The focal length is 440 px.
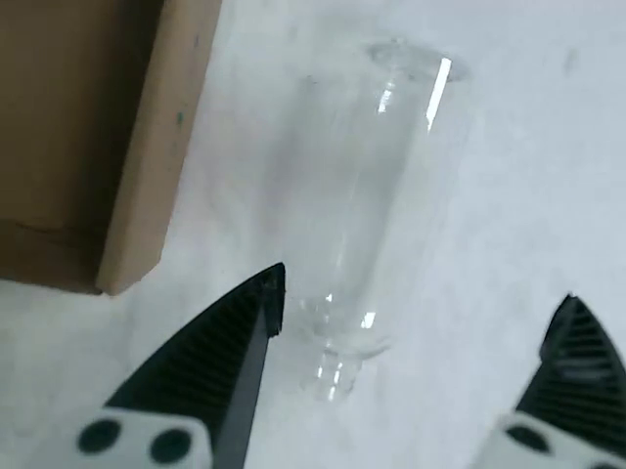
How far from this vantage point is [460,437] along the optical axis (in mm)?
182

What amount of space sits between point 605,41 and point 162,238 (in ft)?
0.640

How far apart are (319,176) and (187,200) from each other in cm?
5.0

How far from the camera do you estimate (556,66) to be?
182 millimetres

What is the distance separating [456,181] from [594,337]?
9.0cm

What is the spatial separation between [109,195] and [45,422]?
0.284 ft

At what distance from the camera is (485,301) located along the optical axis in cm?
18.1

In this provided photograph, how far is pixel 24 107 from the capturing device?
0.151 meters

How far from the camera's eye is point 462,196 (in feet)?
0.585

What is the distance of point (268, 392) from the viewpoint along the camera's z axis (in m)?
0.171

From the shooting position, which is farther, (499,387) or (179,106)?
(499,387)

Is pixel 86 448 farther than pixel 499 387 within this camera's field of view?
No

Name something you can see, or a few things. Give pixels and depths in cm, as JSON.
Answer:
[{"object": "worktop", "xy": [548, 147], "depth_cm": 18.3}, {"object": "uncapped bottle", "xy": [362, 205], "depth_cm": 17.2}, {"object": "cardboard box", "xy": [148, 147], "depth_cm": 10.8}]

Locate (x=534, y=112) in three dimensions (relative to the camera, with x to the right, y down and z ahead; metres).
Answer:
(0.086, -0.050, 0.182)

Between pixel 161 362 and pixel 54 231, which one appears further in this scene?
pixel 54 231

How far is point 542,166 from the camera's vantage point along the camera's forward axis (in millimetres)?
183

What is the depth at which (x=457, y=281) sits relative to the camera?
0.179 meters

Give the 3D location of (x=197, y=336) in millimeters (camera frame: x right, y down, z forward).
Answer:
(-30, 23, 101)
